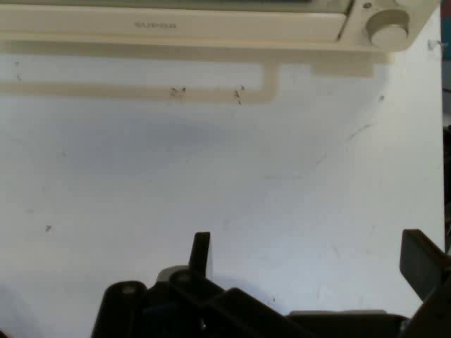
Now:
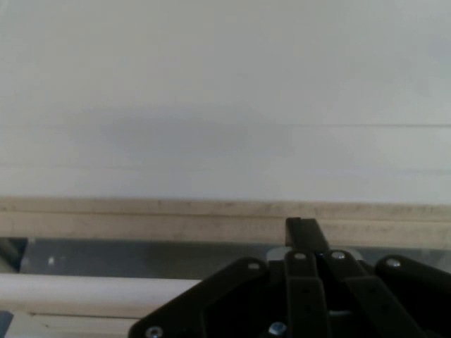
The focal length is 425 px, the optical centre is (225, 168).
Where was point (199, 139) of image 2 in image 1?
out of view
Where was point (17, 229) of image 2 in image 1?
out of view
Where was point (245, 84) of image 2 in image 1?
out of view
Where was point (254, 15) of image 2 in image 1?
out of view
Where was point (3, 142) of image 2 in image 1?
out of view
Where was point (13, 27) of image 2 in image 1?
out of view
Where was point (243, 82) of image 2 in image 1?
out of view
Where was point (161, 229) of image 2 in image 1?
out of view
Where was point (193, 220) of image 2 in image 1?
out of view
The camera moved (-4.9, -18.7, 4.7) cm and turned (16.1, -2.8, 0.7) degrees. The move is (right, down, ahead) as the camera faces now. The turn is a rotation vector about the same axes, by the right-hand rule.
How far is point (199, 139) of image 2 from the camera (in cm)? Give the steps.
In image 1: out of view, so can't triangulate
Depth by eye: about 26.3 cm
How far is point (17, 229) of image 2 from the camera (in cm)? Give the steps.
In image 1: out of view, so can't triangulate
Depth by eye: about 27.4 cm
